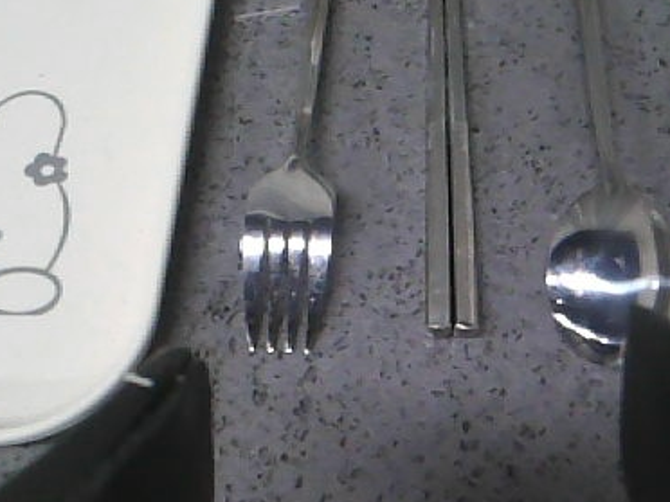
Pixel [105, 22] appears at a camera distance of 29 centimetres.
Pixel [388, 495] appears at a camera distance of 22 centimetres.
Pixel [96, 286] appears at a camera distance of 25 centimetres.
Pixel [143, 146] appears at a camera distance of 26 centimetres.
